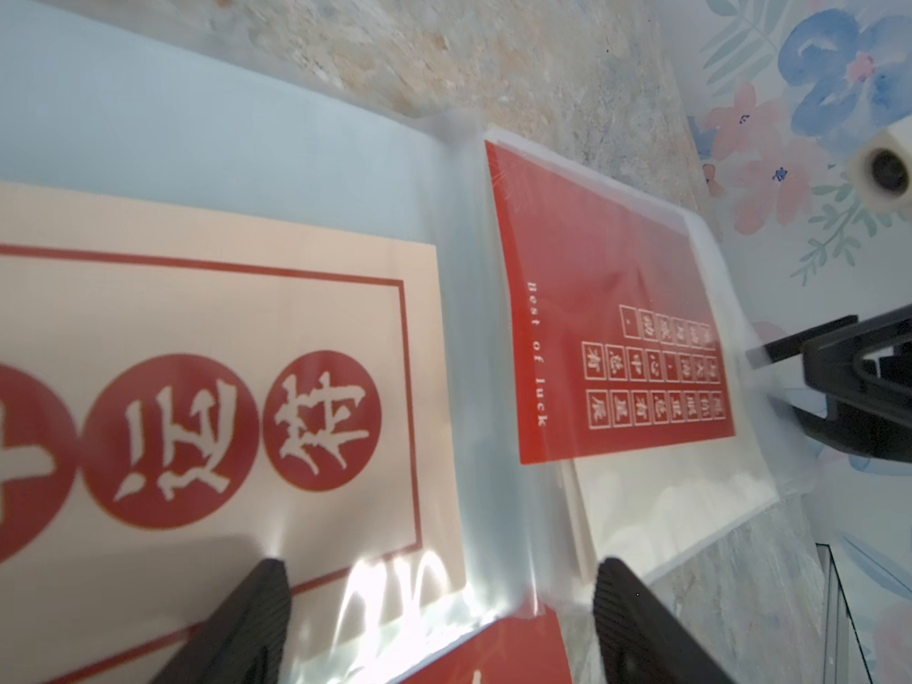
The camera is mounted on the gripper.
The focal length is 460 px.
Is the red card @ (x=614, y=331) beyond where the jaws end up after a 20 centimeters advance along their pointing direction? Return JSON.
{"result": false}
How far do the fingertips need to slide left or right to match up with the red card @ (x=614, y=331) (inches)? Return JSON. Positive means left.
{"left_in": -2.4}
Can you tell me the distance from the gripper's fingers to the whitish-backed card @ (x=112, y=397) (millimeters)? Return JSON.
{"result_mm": 70}
